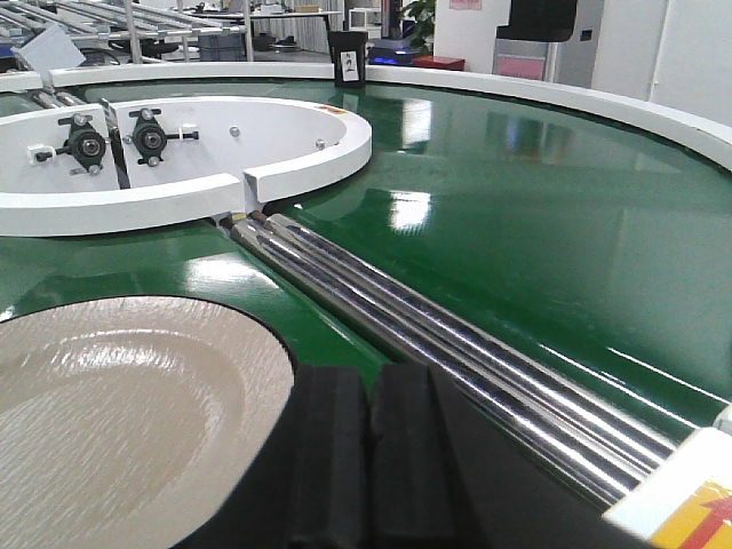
(1) How far is the disk at (x=114, y=423) away from the point at (x=599, y=192)? Report lengths in cm. Format: JSON
Solution: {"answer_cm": 60.8}
(2) Tell me how far it is between the point at (x=597, y=446) and the point at (x=108, y=269). Report lengths in cm. Format: JSON
Solution: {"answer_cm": 41.3}
(3) Looking from the camera, how much further away is the point at (x=388, y=241) than the point at (x=597, y=446)? Report lengths in cm. Format: JSON
Solution: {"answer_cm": 26.2}
(4) Kindly provide the distance between the point at (x=659, y=488) and the point at (x=605, y=247). Report lengths in cm. Format: JSON
Solution: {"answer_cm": 32.9}
